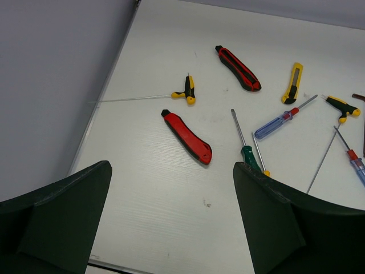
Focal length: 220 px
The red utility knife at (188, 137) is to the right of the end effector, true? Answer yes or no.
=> Yes.
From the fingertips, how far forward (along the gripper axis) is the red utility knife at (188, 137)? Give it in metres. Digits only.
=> 0.222
